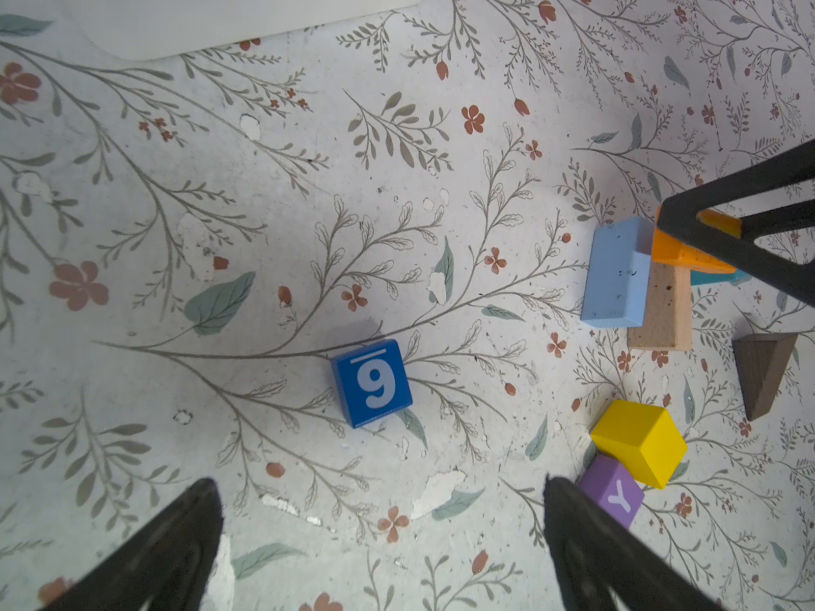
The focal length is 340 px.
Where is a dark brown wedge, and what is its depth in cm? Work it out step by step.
Position in the image: (761, 370)
Opposite edges: (765, 332), (765, 414)
Size in pixels = 414 - 332 = 82 px
Actual size ≈ 6.3 cm
Depth = focal length · actual size / size in pixels = 340 · 6.3 / 82 = 26.1 cm
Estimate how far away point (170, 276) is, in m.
0.143
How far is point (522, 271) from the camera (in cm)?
20.5
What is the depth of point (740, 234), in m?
0.191
